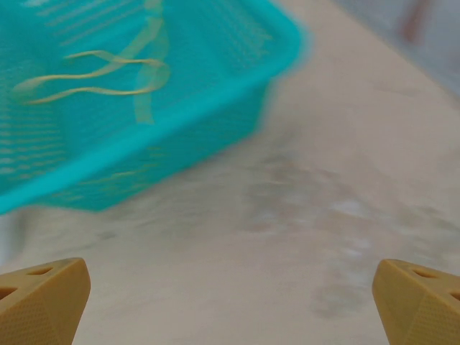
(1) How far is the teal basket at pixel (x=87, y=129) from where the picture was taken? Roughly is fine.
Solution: 33 centimeters
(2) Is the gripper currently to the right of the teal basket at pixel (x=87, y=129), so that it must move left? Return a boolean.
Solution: True
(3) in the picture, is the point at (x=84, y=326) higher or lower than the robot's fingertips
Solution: Lower
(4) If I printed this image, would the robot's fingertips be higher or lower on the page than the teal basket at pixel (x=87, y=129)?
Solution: Lower
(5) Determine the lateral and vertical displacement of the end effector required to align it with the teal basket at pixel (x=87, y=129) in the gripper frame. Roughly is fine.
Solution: Left 17 centimeters, down 3 centimeters
